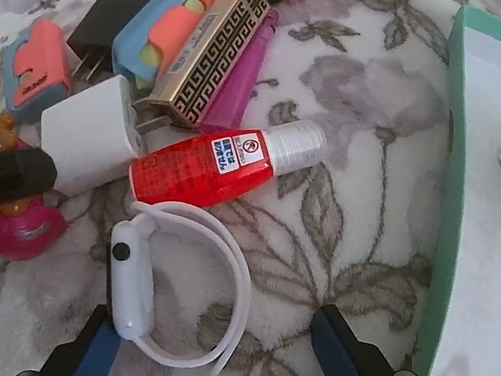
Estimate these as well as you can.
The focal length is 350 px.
[request] Is a gripper opening of 1 centimeter wide enough to fit around the red glue bottle at (x=204, y=171)?
[reply] no
[request] If the robot picked up the white smartwatch at (x=128, y=266), would it need to carry it left or right to reach the red glue bottle at (x=204, y=171)?
[reply] right
[request] For the red glue bottle at (x=204, y=171) to reach the white smartwatch at (x=128, y=266), which vertical direction in the image does it need to move?
[reply] down
